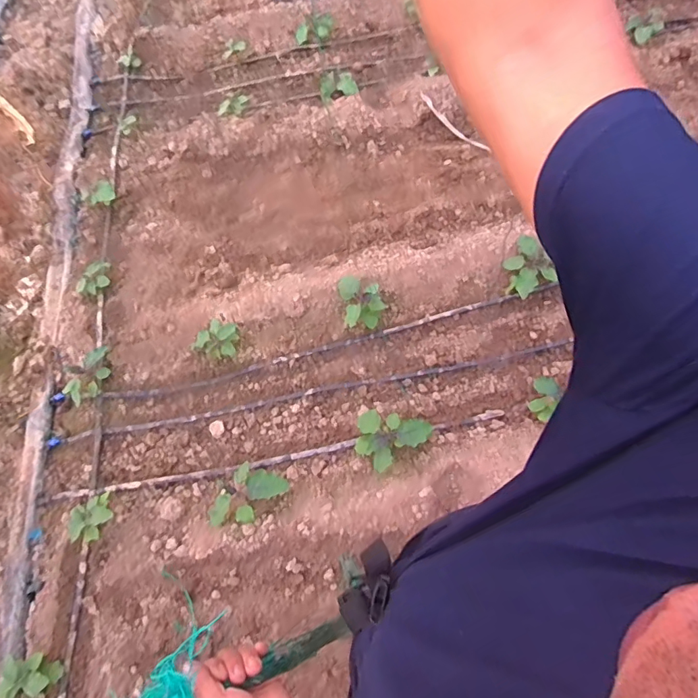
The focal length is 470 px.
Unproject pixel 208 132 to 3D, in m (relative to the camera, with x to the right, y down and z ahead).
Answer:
(-0.723, -1.112, 2.412)

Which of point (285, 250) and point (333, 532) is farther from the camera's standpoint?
point (285, 250)

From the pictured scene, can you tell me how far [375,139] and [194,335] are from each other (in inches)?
53.23

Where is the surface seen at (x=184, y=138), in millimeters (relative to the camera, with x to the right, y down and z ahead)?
(-855, -1097, 2441)

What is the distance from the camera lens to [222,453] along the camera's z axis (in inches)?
69.47

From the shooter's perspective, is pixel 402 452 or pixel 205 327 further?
pixel 205 327

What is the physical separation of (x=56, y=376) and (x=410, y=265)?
1523 mm

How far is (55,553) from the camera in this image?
62.31 inches

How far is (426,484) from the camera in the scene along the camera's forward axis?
1558 millimetres

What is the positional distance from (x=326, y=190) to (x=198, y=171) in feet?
2.298

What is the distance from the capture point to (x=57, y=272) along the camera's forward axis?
2188 mm

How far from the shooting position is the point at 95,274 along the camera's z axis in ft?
6.833

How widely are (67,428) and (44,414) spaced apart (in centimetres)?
11.8

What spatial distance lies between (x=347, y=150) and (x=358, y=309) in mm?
1033

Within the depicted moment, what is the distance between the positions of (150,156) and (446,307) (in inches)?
70.66

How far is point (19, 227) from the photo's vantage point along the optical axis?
7.592 ft

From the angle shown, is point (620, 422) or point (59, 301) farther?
point (59, 301)

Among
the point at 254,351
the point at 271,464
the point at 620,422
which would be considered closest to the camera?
the point at 620,422

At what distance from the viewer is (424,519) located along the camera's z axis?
149.5 cm

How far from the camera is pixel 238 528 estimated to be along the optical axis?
1.522 m

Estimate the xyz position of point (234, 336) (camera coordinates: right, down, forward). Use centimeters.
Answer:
(-46.1, -5.0, 189.1)

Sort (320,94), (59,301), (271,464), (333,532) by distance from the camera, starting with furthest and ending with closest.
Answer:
(320,94)
(59,301)
(271,464)
(333,532)

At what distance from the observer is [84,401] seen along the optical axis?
1826 millimetres
